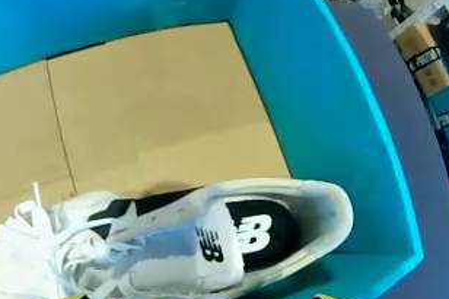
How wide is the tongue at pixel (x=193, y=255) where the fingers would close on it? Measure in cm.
4.1
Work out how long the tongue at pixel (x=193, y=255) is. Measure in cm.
6.7
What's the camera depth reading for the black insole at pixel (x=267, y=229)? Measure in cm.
25.1
